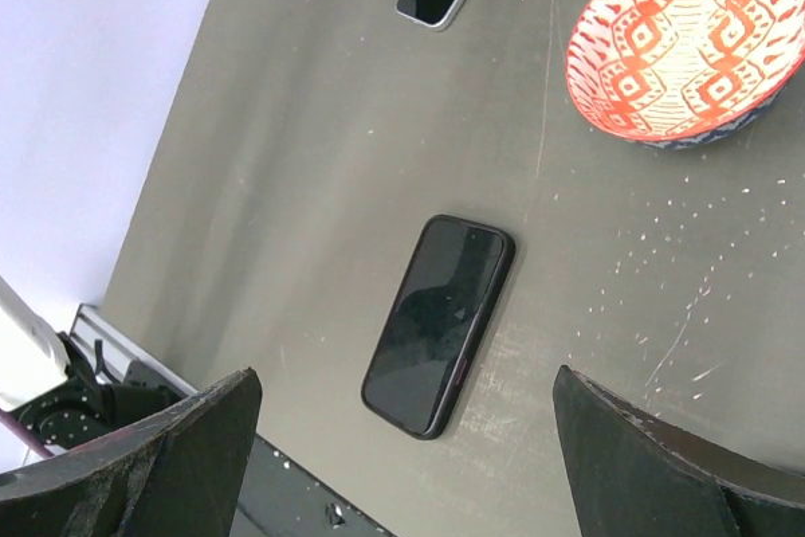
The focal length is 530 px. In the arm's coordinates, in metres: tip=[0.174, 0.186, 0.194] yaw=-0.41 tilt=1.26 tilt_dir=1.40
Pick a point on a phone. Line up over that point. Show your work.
Phone: at (460, 265)
Spot straight below the gripper: (605, 426)
Error right in the image ≈ -0.082 m
Error up in the image ≈ 0.111 m
Image right, in the arm's axes = (cos(yaw), sin(yaw)) = (cos(-0.41), sin(-0.41)) = (0.917, -0.399)
Image up, in the arm's axes = (-sin(yaw), cos(yaw)) = (0.399, 0.917)
Move = error right × image right + error up × image up = -0.082 × (0.917, -0.399) + 0.111 × (0.399, 0.917) = (-0.031, 0.135) m
New position = tip + move = (0.174, 0.186) + (-0.031, 0.135) = (0.143, 0.321) m
Length of the move = √((-0.031)² + 0.135²) = 0.139 m
Lined up to begin with (within 0.02 m)? 0.139 ≥ 0.02, so no
